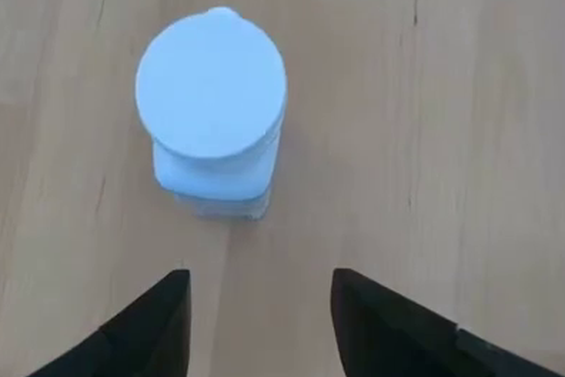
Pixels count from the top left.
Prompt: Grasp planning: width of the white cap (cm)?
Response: 3.8 centimeters

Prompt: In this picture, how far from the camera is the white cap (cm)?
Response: 11.6 centimeters

